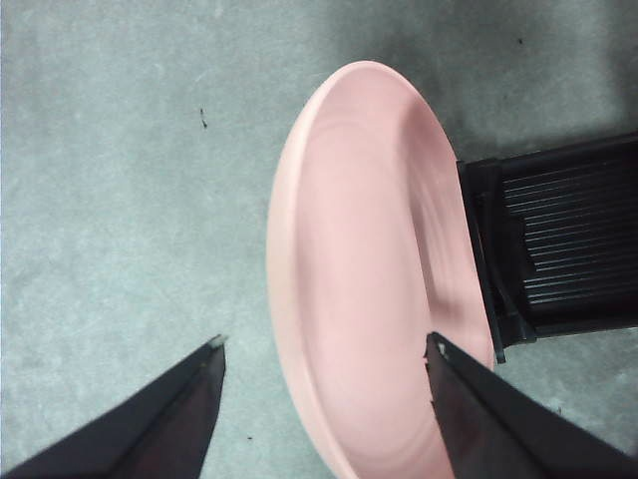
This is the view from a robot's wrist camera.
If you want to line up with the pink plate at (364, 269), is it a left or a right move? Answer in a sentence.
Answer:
With respect to the fingers, the pink plate at (364, 269) is located on the right.
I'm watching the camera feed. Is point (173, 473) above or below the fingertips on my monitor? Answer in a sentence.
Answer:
Point (173, 473) appears below the fingertips in the picture.
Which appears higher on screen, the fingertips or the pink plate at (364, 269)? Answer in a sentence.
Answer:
The pink plate at (364, 269) is higher in the photo.
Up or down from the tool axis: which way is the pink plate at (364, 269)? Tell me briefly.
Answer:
It's down in the gripper's frame.
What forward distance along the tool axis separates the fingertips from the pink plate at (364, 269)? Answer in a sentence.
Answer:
The fingertips would draw even with the pink plate at (364, 269) after a forward move of 9.7 centimeters.
